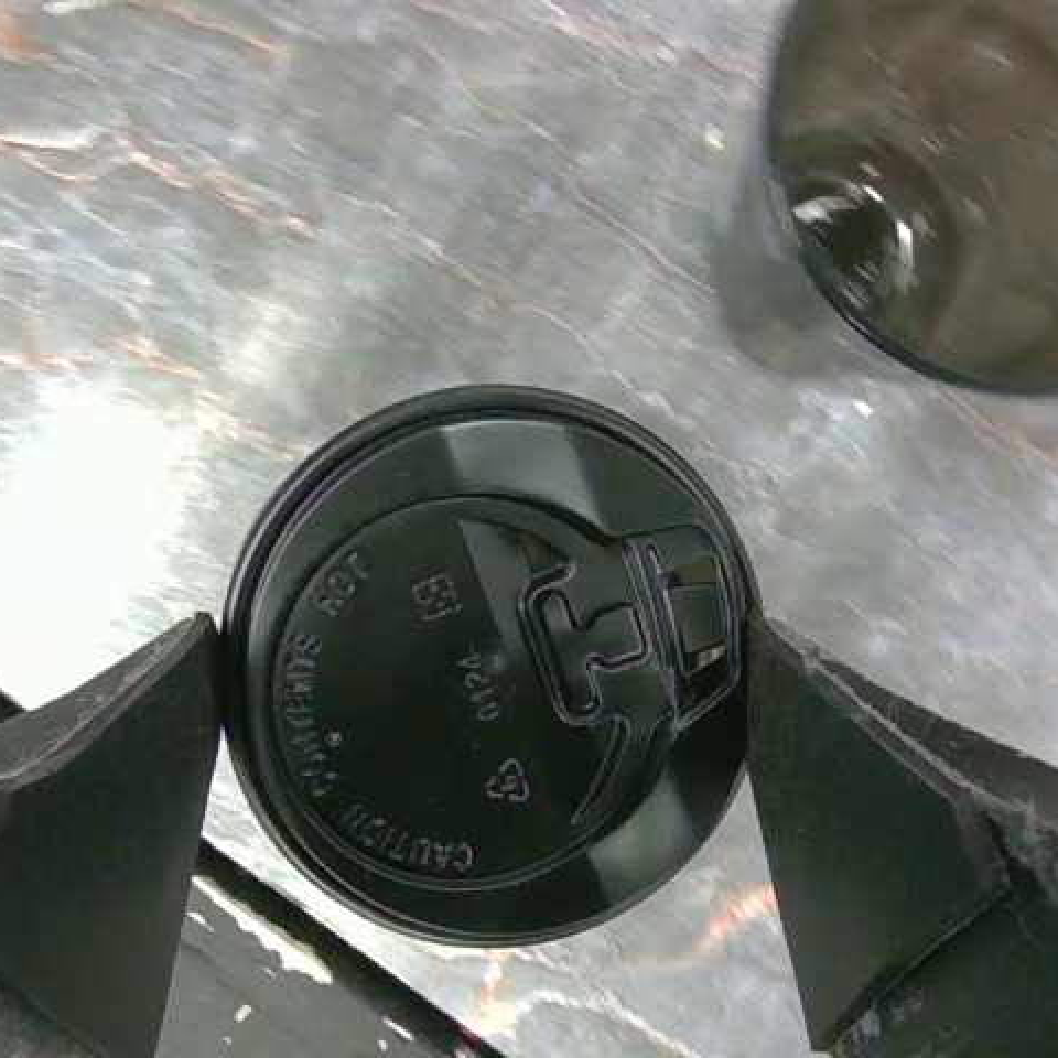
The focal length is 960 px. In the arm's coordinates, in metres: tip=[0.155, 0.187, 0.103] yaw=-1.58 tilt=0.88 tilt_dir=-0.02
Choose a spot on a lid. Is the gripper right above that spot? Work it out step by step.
Lid: at (488, 605)
Going straight down, the gripper lands at: (483, 639)
Error right in the picture ≈ 0.000 m
Error up in the picture ≈ 0.006 m
Picture right, in the arm's axes = (cos(yaw), sin(yaw)) = (cos(-1.58), sin(-1.58)) = (-0.009, -1.000)
Picture up, in the arm's axes = (-sin(yaw), cos(yaw)) = (1.000, -0.009)
Move = error right × picture right + error up × picture up = 0.000 × (-0.009, -1.000) + 0.006 × (1.000, -0.009) = (0.006, 0.000) m
Target = tip + move = (0.155, 0.187) + (0.006, 0.000) = (0.161, 0.187) m
Distance to move = √(0.006² + 0.000²) = 0.006 m
Lined up (within 0.02 m)? 0.006 < 0.02, so yes
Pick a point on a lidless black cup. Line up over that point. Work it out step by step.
Lidless black cup: at (995, 221)
Going straight down, the gripper lands at: (483, 639)
Error right in the picture ≈ 0.122 m
Error up in the picture ≈ 0.090 m
Picture right, in the arm's axes = (cos(yaw), sin(yaw)) = (cos(-1.58), sin(-1.58)) = (-0.009, -1.000)
Picture up, in the arm's axes = (-sin(yaw), cos(yaw)) = (1.000, -0.009)
Move = error right × picture right + error up × picture up = 0.122 × (-0.009, -1.000) + 0.090 × (1.000, -0.009) = (0.089, -0.123) m
Target = tip + move = (0.155, 0.187) + (0.089, -0.123) = (0.244, 0.064) m
Distance to move = √(0.089² + (-0.123)²) = 0.152 m
Lined up already (within 0.02 m)? 0.152 ≥ 0.02, so no
